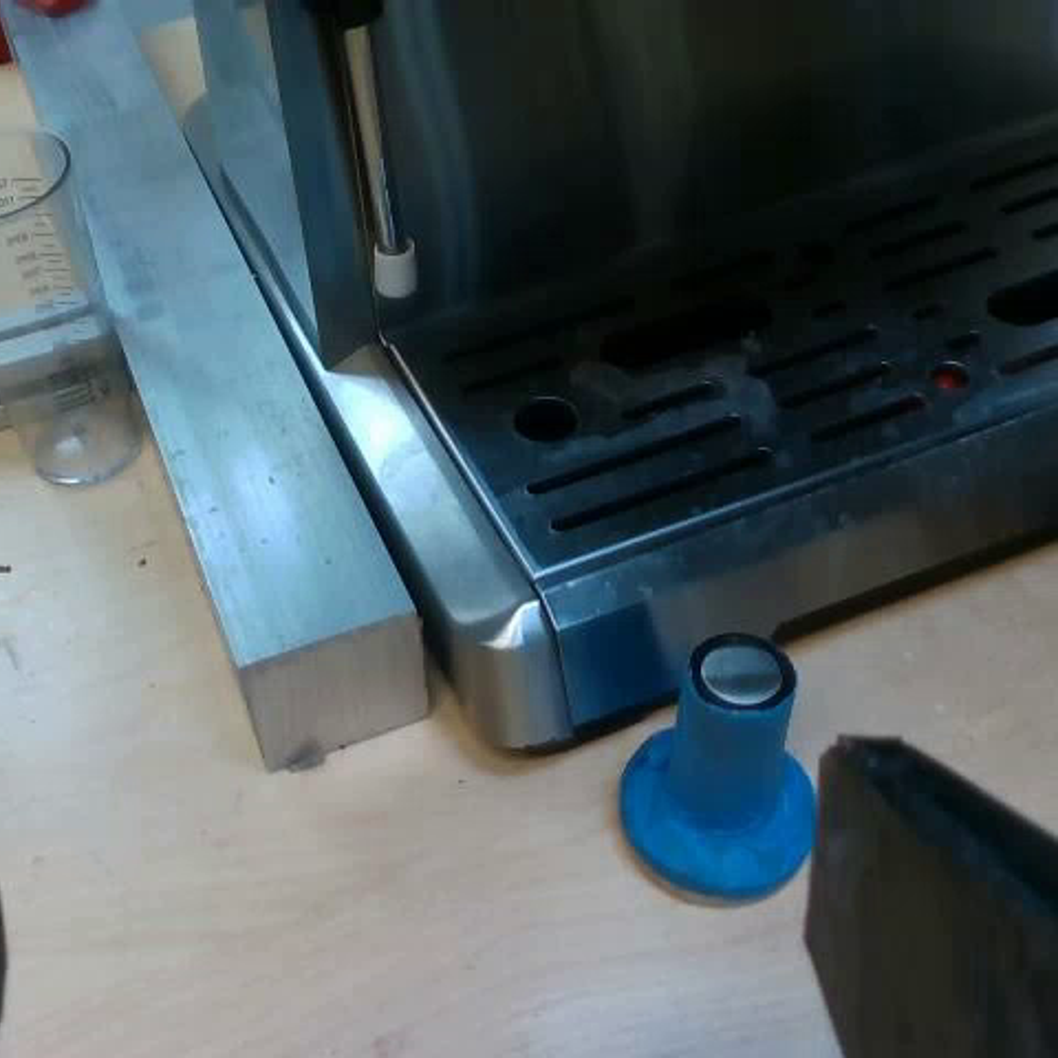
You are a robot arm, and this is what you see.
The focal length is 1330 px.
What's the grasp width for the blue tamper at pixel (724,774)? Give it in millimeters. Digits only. 47
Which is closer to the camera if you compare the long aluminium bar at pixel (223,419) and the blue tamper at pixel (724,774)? blue tamper
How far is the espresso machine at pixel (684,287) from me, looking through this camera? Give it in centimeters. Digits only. 42.7
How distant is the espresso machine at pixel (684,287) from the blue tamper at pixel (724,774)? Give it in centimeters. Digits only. 17.4
